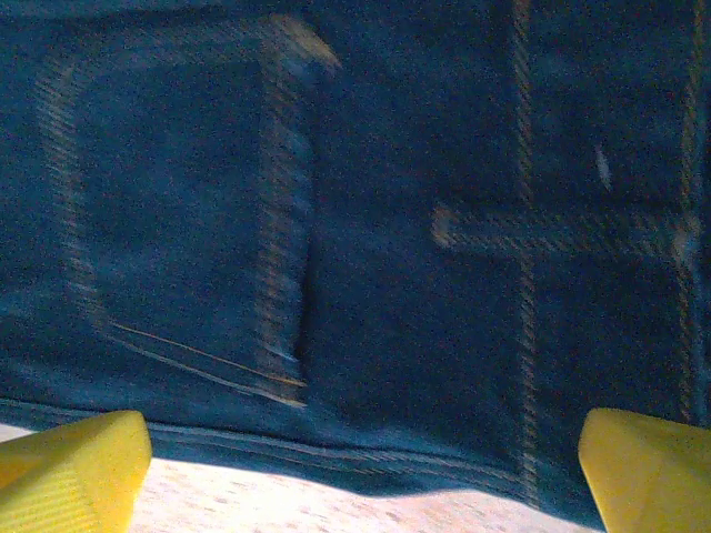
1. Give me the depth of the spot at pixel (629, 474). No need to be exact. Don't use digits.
Eight centimetres
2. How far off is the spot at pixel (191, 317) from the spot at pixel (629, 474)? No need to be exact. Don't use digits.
Fifteen centimetres
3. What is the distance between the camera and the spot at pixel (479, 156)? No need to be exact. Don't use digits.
Twelve centimetres
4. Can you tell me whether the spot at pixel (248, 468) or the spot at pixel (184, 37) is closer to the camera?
The spot at pixel (184, 37)
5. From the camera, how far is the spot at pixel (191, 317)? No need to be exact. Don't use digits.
Seventeen centimetres
